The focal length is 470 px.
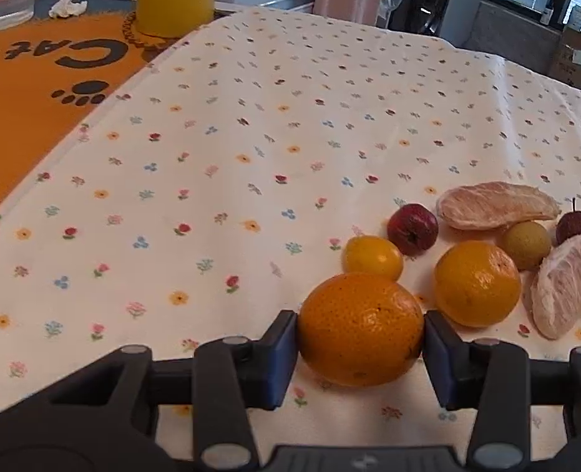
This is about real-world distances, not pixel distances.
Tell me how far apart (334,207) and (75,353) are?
0.481 ft

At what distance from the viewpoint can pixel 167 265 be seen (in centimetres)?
20.4

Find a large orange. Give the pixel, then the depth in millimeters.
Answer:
(362,329), 131 millimeters

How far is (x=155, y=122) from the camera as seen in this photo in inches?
10.94

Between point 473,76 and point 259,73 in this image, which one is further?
point 473,76

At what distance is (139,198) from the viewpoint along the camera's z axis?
23.2 cm

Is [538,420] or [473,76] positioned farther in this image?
[473,76]

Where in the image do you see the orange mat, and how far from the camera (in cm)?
(19,88), 31.2 cm

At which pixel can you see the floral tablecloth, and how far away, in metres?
(306,106), 0.314 metres

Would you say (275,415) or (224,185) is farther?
(224,185)

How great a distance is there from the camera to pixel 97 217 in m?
0.217

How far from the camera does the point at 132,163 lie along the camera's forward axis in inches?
9.87

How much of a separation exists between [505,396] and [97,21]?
19.41 inches

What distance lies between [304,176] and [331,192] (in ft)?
0.066

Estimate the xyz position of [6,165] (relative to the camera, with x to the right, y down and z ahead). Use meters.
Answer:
(-0.177, -0.040, 0.245)

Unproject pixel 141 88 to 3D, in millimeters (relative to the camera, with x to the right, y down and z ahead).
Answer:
(-105, -99, 299)

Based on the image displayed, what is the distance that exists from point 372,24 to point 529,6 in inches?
68.35

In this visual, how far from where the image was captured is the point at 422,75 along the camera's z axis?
1.302ft

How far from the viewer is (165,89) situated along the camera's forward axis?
30.3 centimetres

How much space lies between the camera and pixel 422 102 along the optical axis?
353mm
